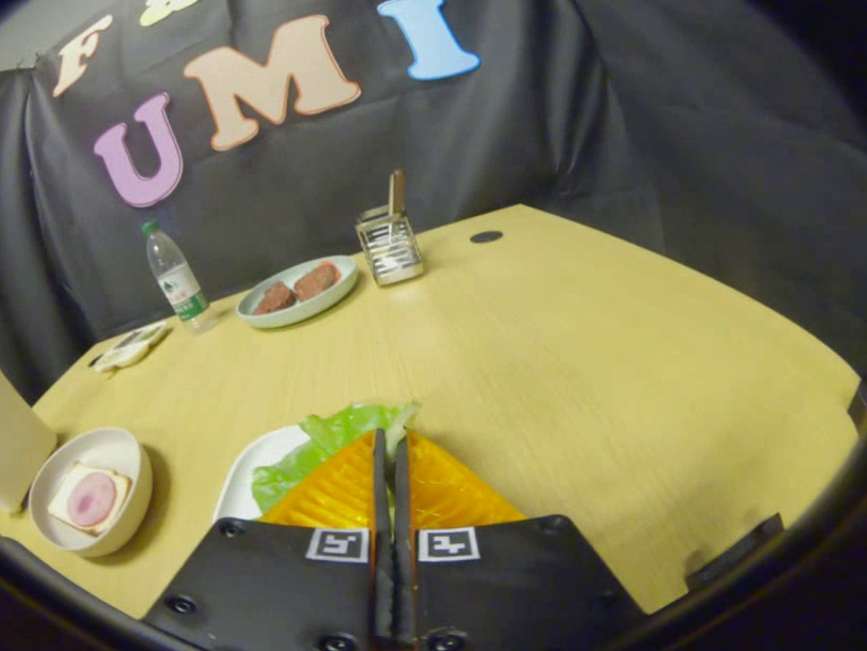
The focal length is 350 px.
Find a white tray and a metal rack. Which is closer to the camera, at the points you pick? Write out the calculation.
White tray: pixel (241, 473), depth ~ 21.9 cm
Metal rack: pixel (390, 245), depth ~ 51.1 cm
Depths: 21.9 < 51.1
Closer: white tray
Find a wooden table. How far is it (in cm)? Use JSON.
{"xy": [560, 350], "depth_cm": 26.8}
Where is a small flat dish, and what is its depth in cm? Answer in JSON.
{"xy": [130, 347], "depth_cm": 56.8}
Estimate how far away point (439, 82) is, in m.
0.676
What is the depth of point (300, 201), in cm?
80.7
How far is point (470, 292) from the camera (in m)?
0.424
